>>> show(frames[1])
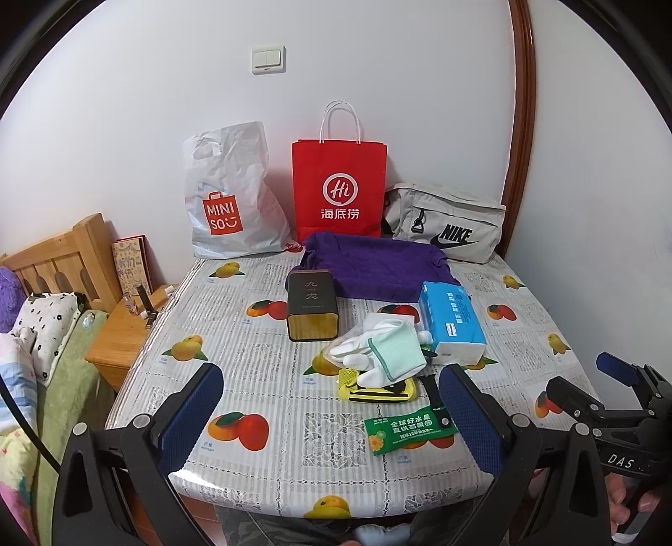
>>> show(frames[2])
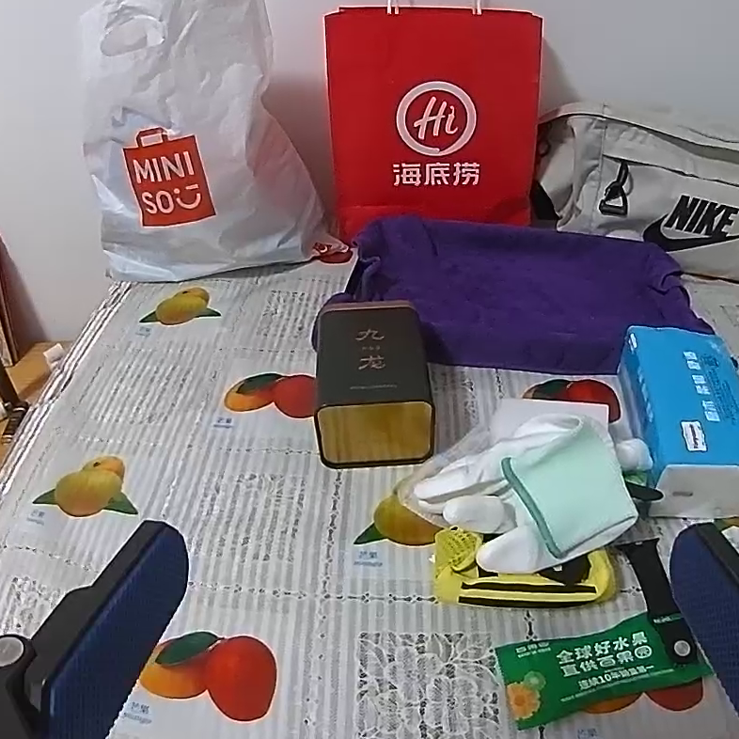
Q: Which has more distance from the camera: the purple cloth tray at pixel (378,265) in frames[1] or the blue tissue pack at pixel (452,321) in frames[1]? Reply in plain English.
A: Ranking the blue tissue pack at pixel (452,321) in frames[1] and the purple cloth tray at pixel (378,265) in frames[1] by depth, the farther comes out as the purple cloth tray.
